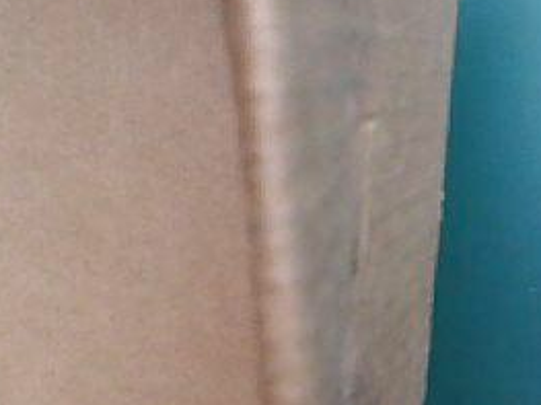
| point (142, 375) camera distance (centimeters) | 20.2 |
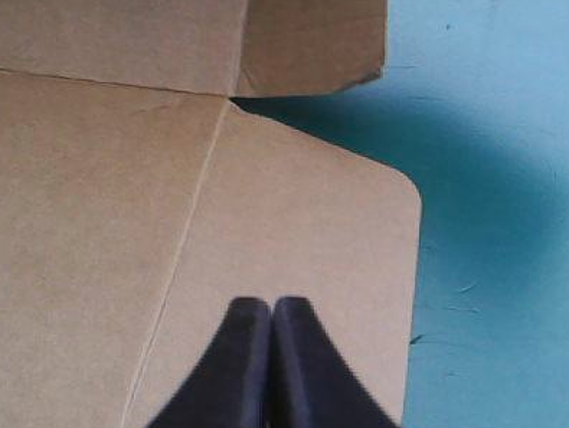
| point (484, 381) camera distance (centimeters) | 25.7 |
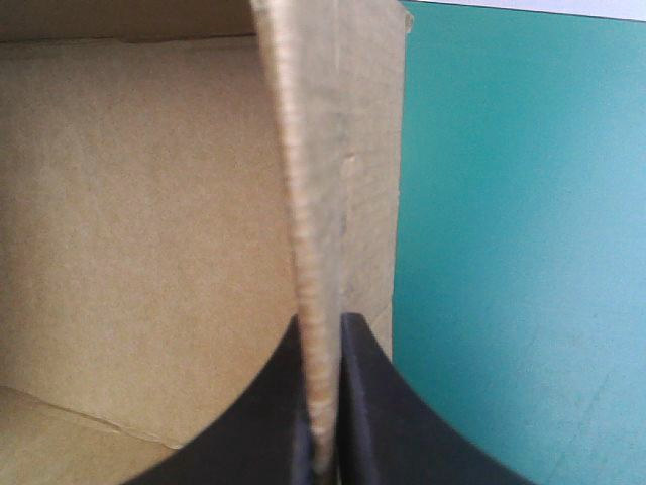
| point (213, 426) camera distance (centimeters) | 7.3 |
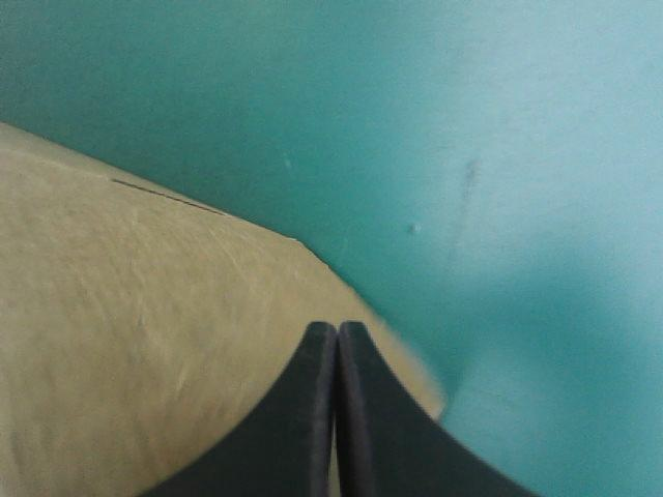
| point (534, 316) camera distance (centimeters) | 21.1 |
